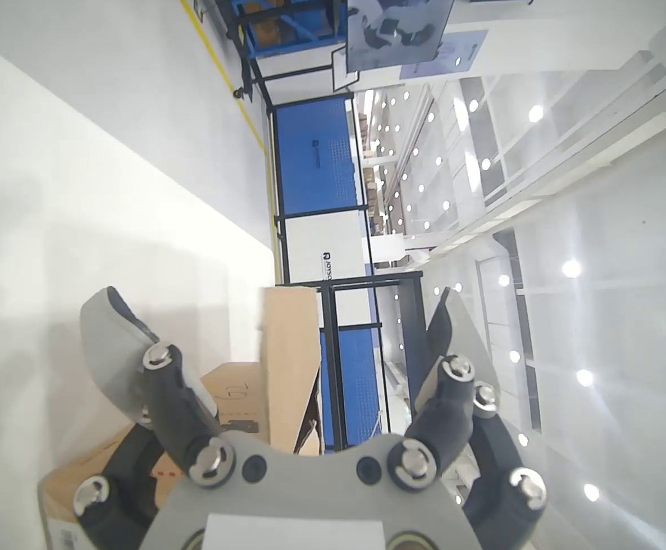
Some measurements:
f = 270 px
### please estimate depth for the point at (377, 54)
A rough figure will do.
In camera coordinates, the point at (377, 54) has a depth of 2.4 m.

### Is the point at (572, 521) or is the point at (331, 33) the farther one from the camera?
Between the point at (572, 521) and the point at (331, 33), the object deeper in the scene is the point at (572, 521).

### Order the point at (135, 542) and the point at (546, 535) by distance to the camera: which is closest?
Of the point at (546, 535) and the point at (135, 542), the one nearer the lens is the point at (135, 542).

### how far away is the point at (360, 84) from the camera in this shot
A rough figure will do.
The point at (360, 84) sits 3.2 m from the camera.

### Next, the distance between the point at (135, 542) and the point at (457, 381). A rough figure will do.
The distance separating the point at (135, 542) and the point at (457, 381) is roughly 0.1 m.

